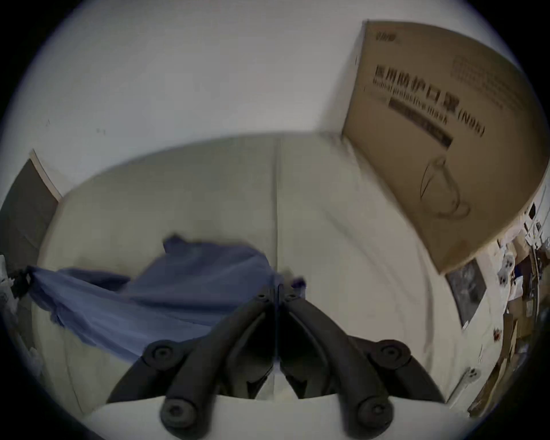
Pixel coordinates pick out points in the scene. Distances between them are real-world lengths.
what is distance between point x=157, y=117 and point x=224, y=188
approximately 381 millimetres

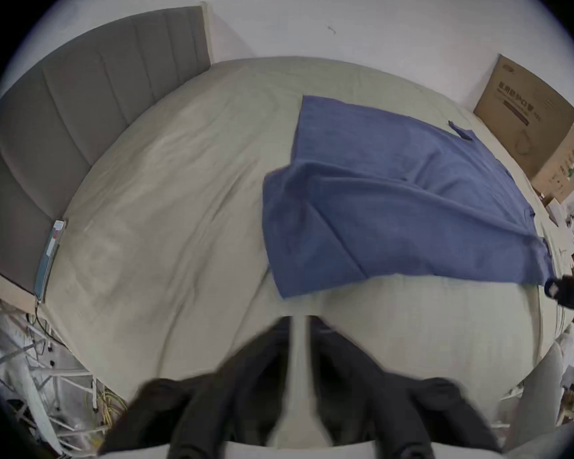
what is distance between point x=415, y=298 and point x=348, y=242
approximately 89 millimetres

